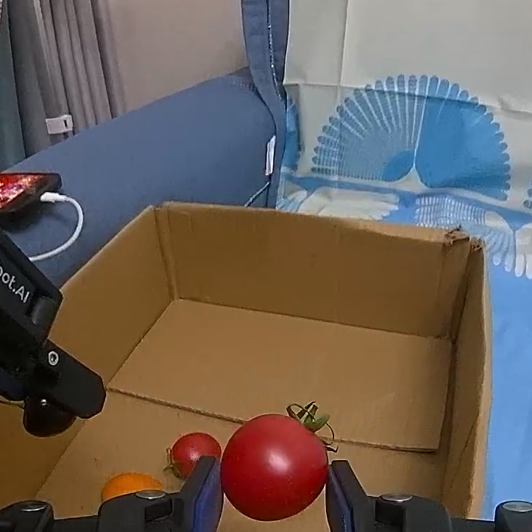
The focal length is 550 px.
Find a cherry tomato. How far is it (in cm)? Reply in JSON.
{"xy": [275, 465], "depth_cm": 13.6}
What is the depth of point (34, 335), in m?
0.150
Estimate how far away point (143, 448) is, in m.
0.389
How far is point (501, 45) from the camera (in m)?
0.585
